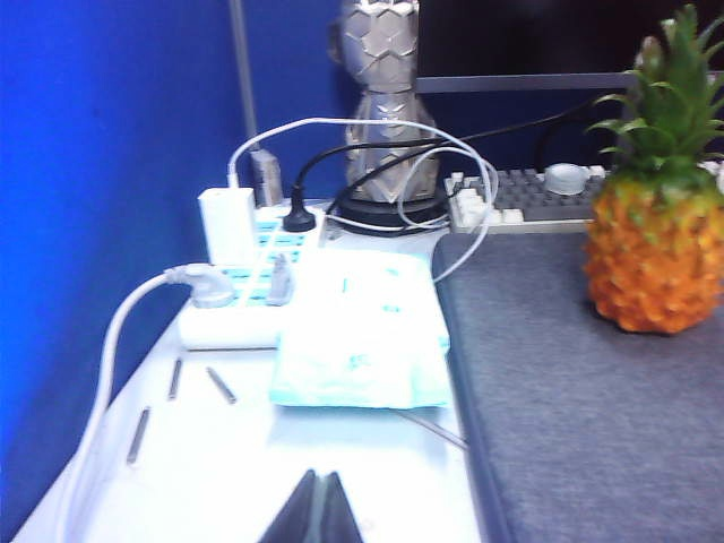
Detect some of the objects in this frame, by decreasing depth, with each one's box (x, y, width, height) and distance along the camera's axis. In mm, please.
white round cap: [544, 163, 45, 33]; 622 mm
keyboard: [445, 161, 279, 72]; 612 mm
silver trophy: [330, 0, 108, 205]; 579 mm
black power plug: [283, 187, 33, 45]; 571 mm
black monitor: [416, 0, 308, 93]; 542 mm
white charger: [198, 188, 60, 78]; 471 mm
white power plug: [164, 264, 71, 44]; 412 mm
white power strip: [176, 207, 149, 143]; 410 mm
orange pineapple: [585, 5, 139, 329]; 358 mm
white tissue pack: [269, 249, 181, 159]; 350 mm
small gray metal rod: [127, 407, 23, 58]; 325 mm
dark gray desk mat: [438, 234, 286, 309]; 299 mm

